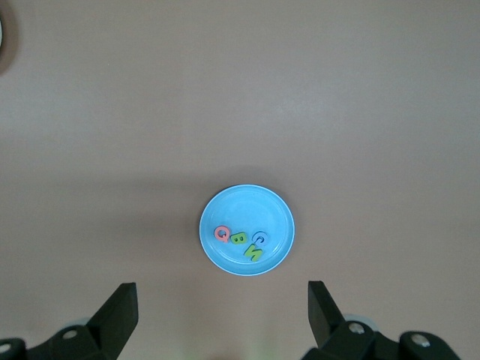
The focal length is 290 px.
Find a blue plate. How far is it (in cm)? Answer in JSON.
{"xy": [247, 225], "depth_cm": 62.3}
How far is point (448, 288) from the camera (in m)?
0.646
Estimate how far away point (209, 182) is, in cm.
61.4
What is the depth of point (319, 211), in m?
0.622
